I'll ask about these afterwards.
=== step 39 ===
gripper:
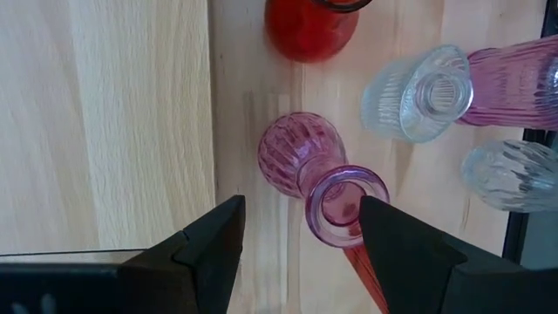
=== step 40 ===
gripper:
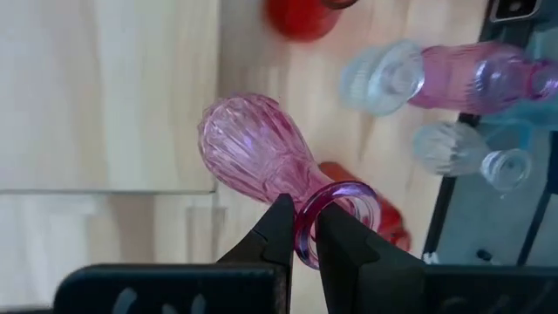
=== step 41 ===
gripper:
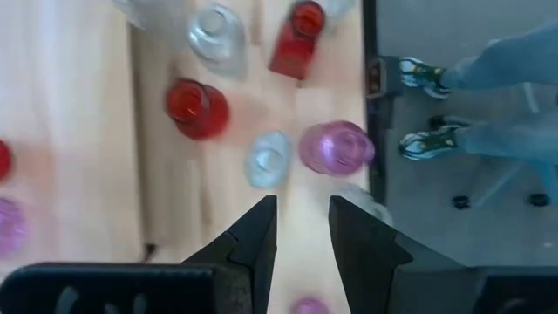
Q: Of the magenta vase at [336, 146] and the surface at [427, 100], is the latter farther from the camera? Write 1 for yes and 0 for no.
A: 1
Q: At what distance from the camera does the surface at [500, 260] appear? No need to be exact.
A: 134 cm
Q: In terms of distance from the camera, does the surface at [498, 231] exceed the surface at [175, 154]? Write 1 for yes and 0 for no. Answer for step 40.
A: 1
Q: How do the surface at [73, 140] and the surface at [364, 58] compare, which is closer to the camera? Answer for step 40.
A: the surface at [73, 140]
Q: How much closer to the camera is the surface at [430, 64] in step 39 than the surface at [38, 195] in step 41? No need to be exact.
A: 13 cm
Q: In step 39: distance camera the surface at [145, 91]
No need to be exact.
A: 19 cm
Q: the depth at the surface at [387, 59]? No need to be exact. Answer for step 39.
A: 24 cm
